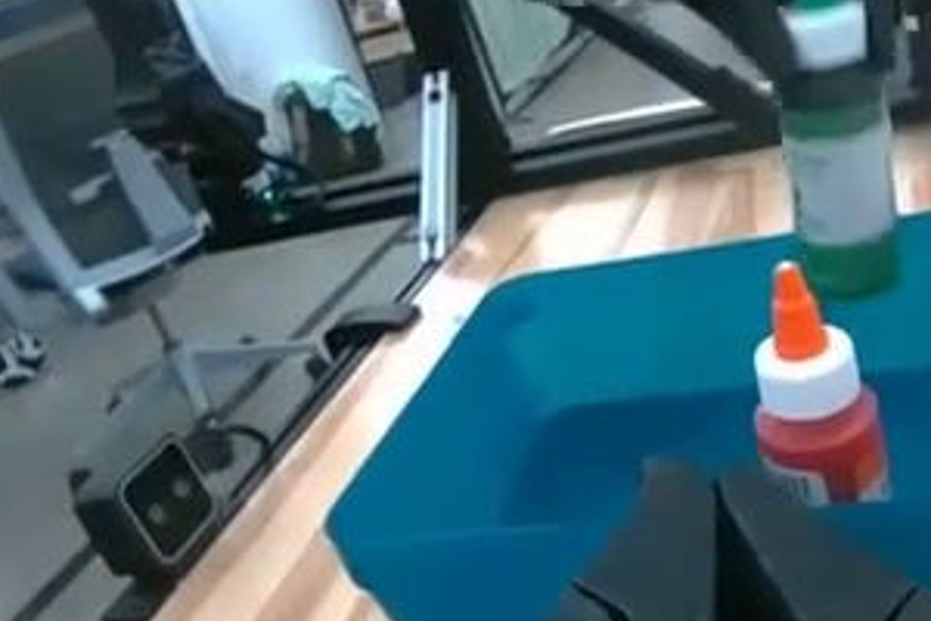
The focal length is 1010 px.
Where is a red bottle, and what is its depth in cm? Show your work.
Position in the image: (817, 426)
Edges: (795, 266), (829, 500)
Size in the image = sqrt((829 - 795)^2 + (500 - 266)^2) = 236 px
Real size: about 6.4 cm
Depth = focal length * real size / size in the image = 1010 * 6.4 / 236 = 27.4 cm
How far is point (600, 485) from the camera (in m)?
0.421
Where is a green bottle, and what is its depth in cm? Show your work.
Position in the image: (833, 97)
Edges: (784, 113), (886, 107)
Size in the image = sqrt((886 - 784)^2 + (113 - 107)^2) = 102 px
Real size: about 3.2 cm
Depth = focal length * real size / size in the image = 1010 * 3.2 / 102 = 31.7 cm
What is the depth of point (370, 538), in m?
0.312
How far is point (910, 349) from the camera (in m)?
0.428
